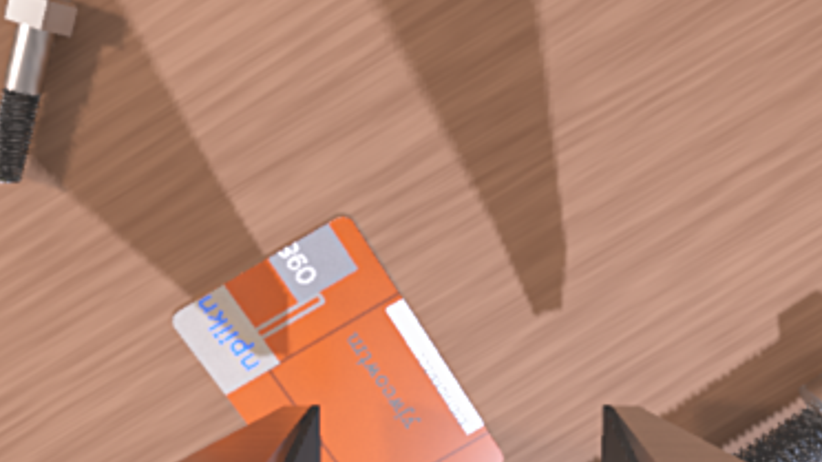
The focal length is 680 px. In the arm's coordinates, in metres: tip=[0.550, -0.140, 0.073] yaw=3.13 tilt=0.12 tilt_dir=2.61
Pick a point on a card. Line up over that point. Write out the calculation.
Card: pixel (345, 363)
Going straight down, the gripper lands at: (452, 391)
Offset right in the image: about -0.029 m
Offset up in the image: about 0.010 m
Image right, in the arm's axes = (cos(yaw), sin(yaw)) = (cos(3.13), sin(3.13)) = (-1.000, 0.012)
Image up, in the arm's axes = (-sin(yaw), cos(yaw)) = (-0.012, -1.000)
Move = offset right * image right + offset up * image up = -0.029 * (-1.000, 0.012) + 0.010 * (-0.012, -1.000) = (0.029, -0.010) m
Goal = tip + move = (0.550, -0.140) + (0.029, -0.010) = (0.579, -0.150) m
Length of the move = sqrt(0.029^2 + (-0.010)^2) = 0.031 m
Already lined up (within 0.02 m)? 0.031 >= 0.02, so no
